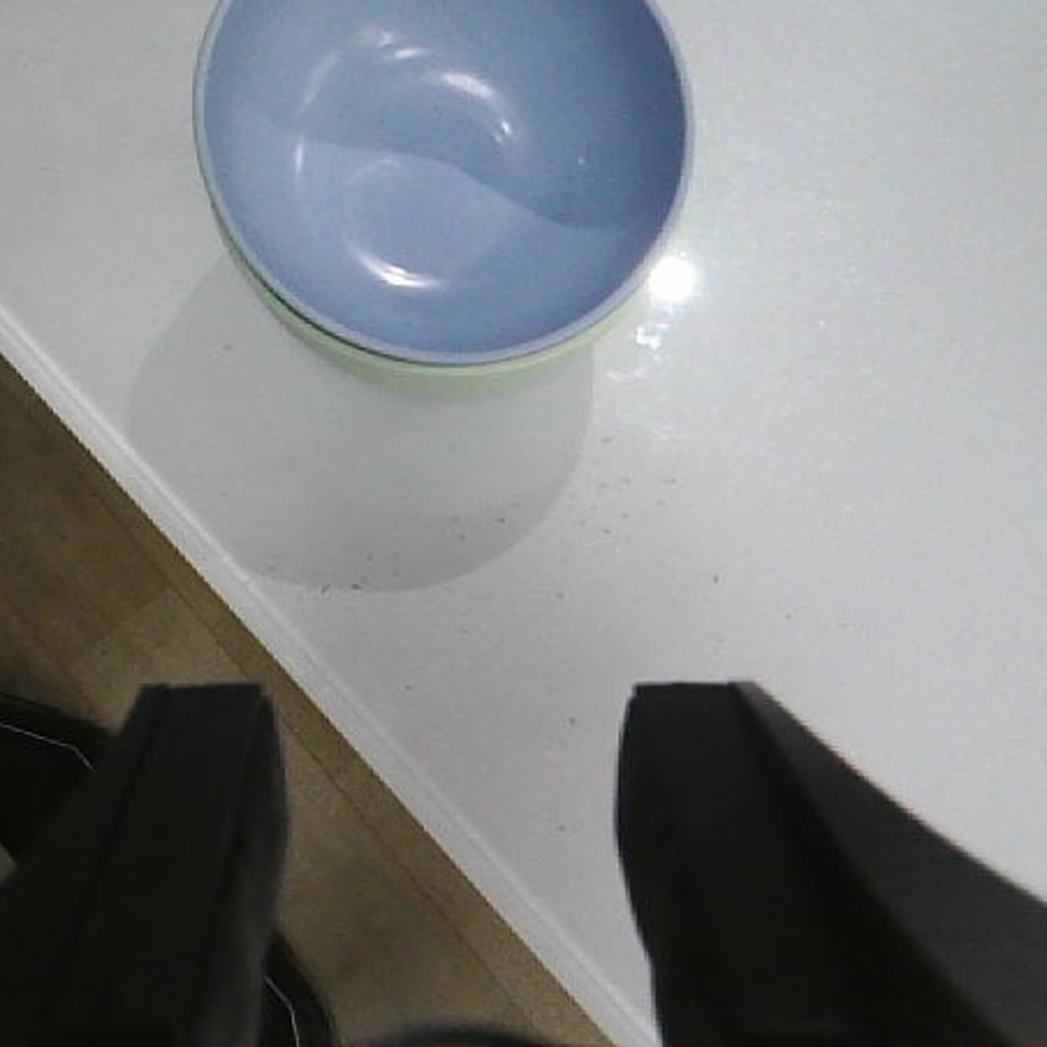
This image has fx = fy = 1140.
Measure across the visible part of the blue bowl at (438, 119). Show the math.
True size ≈ 13.3 cm
Edges: (198, 150), (684, 150)
Size in pixels = 684 − 198 = 486 px
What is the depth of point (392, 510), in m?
0.347
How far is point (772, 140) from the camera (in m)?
0.400
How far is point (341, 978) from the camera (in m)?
1.007
